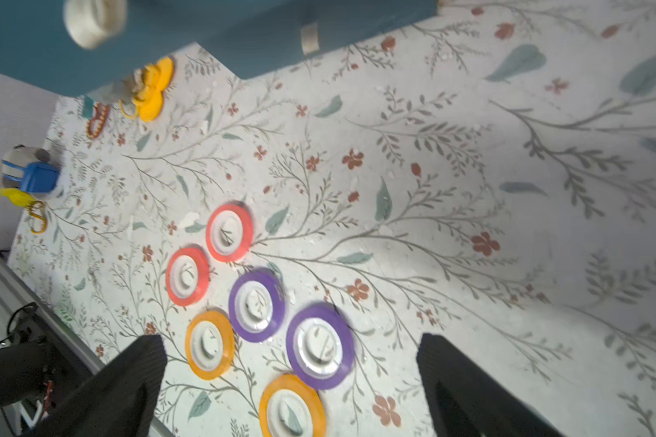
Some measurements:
Question: From the hand camera, give the yellow toy at pixel column 157, row 74's vertical offset from the gripper centerline. (Unit: mm) Answer in JSON. Use signs: + is up.
Answer: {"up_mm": 57}

Question: What is the remaining forward travel for the fingers to reach the yellow strip at pixel column 215, row 317, in mm? Answer in JSON.
Answer: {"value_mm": 124}

Question: Looking at the image, how far left or right of the fingertips is the yellow strip at pixel column 215, row 317, in mm? Answer in JSON. Count left as positive.
Answer: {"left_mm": 73}

Question: Estimate how far the yellow toy at pixel column 157, row 74 sits to the left or right of the gripper tips. (Unit: mm) Answer in JSON. Count left as positive.
Answer: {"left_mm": 179}

Question: Tell me the along-axis distance from the gripper's tips to the yellow toy at pixel column 157, row 74. (Unit: mm) Answer in JSON.
Answer: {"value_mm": 329}

